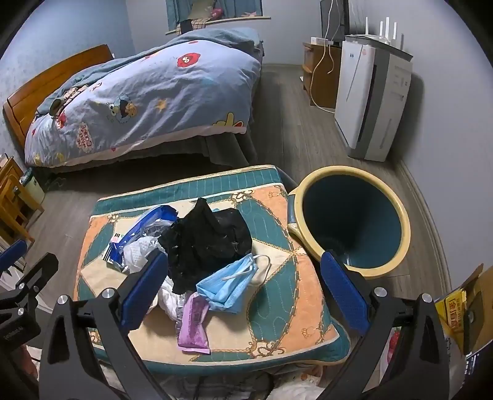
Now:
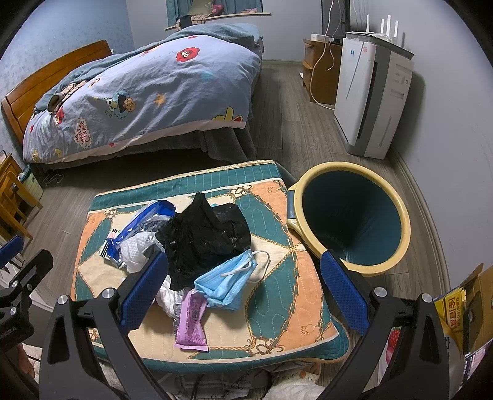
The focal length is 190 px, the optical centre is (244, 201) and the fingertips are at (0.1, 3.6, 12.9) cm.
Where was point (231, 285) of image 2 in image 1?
[232, 289]
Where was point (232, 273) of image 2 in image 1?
[234, 277]
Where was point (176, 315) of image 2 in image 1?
[178, 318]
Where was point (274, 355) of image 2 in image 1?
[275, 357]
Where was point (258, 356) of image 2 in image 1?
[260, 359]
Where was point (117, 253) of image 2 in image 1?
[120, 257]
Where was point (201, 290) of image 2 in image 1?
[203, 293]
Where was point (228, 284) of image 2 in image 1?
[230, 287]
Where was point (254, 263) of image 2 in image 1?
[255, 267]
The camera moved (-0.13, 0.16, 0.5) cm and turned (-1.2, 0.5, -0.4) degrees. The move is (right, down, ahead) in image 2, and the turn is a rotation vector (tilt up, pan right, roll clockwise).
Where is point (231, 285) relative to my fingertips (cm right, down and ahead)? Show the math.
Same point in image 1: (232, 289)
Lens distortion: small
Without the rotation = (232, 289) rotated by (1.2, -0.5, 0.4) degrees = (230, 284)
Shift in x = 230 − 231 = -1 px, too small to triangulate
Depth ≈ 21.9 cm
Right of the camera ≈ -1.6 cm
Down from the camera ≈ 10.4 cm
Offset = (right, down, depth) − fingertips = (-1.6, 10.4, 21.9) − (0.1, 3.6, 12.9) = (-1.7, 6.8, 9.0) cm
Between the fingers? no
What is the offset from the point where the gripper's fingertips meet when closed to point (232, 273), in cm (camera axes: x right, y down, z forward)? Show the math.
Same point in image 1: (234, 277)
Lens distortion: small
Without the rotation = (234, 277) rotated by (1.2, -0.5, 0.4) degrees = (232, 272)
Shift in y = 272 − 273 = -1 px, too small to triangulate
Depth ≈ 22.2 cm
Right of the camera ≈ -1.4 cm
Down from the camera ≈ 8.8 cm
Offset = (right, down, depth) − fingertips = (-1.4, 8.8, 22.2) − (0.1, 3.6, 12.9) = (-1.5, 5.2, 9.3) cm
Between the fingers? no
